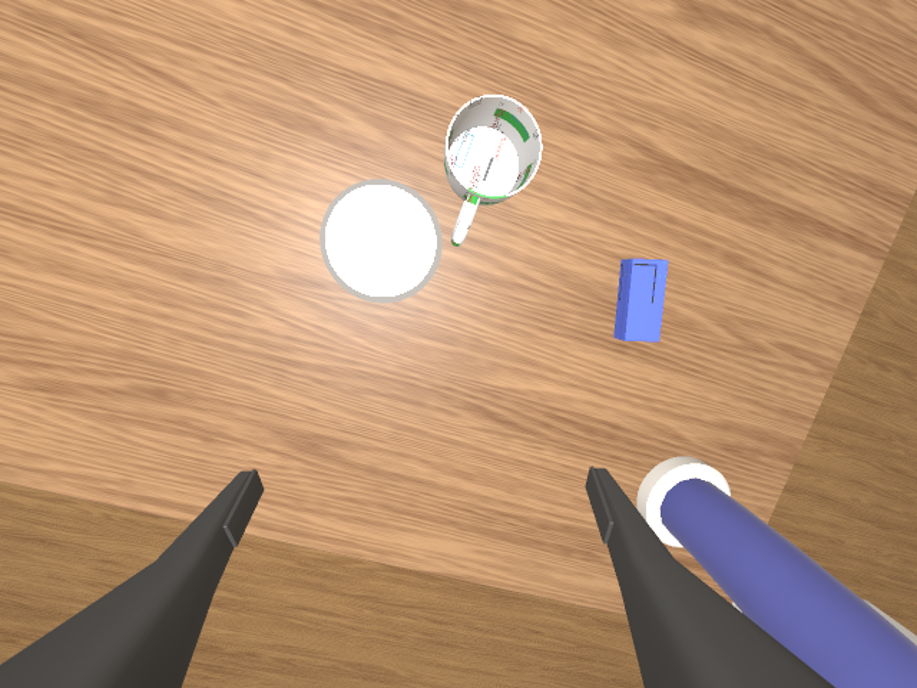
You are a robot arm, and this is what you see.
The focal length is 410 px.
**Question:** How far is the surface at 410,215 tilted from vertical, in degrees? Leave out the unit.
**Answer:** 90

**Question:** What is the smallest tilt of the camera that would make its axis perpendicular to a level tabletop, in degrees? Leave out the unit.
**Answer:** 11

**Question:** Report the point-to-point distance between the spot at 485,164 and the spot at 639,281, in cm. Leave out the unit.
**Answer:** 16.7

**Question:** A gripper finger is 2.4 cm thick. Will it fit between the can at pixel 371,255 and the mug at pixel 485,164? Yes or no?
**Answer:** no

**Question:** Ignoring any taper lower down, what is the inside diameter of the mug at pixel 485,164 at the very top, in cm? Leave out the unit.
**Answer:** 6.7

